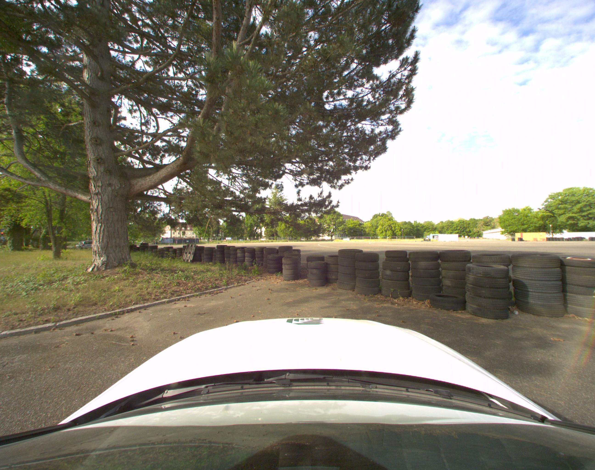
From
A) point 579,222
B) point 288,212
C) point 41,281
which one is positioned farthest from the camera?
point 579,222

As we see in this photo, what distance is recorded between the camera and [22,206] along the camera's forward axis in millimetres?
13290

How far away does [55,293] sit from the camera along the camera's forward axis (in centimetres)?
515

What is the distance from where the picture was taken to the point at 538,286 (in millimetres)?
4100

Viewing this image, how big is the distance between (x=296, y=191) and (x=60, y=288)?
8.35 m

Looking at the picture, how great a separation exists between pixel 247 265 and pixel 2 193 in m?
14.9

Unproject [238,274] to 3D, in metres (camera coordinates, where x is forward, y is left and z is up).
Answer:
(8.26, 2.34, -1.49)

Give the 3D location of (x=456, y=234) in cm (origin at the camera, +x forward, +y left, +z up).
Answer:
(7980, -5560, -36)

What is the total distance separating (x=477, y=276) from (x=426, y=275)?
1127mm

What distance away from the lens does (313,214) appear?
10.2 meters

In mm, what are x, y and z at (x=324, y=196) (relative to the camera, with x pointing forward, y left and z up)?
(11660, -1199, 1939)

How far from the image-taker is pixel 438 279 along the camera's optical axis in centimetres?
520

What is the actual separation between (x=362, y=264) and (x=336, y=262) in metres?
1.34

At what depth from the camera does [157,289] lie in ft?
19.3

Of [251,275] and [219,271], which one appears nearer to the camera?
[219,271]

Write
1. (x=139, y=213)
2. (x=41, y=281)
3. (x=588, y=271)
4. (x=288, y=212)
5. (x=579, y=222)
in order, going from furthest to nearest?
(x=579, y=222), (x=139, y=213), (x=288, y=212), (x=41, y=281), (x=588, y=271)

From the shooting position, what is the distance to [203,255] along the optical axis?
14304 millimetres

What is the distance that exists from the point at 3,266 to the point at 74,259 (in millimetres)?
3206

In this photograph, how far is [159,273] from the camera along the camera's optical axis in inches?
278

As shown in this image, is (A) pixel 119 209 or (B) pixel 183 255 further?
(B) pixel 183 255

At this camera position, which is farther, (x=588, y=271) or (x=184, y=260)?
(x=184, y=260)

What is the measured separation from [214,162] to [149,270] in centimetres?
652

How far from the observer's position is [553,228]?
79587 millimetres
